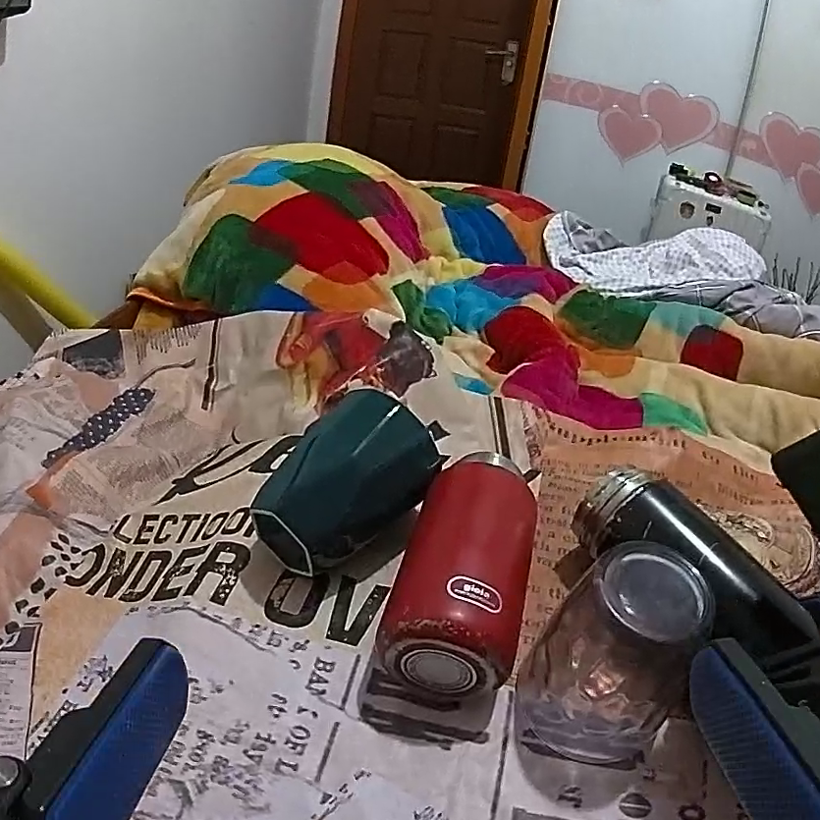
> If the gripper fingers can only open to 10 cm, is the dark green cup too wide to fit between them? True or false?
False
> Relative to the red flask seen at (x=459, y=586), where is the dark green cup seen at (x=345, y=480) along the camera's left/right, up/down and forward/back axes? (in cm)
5.3 to the left / 4.3 up / 4.4 forward
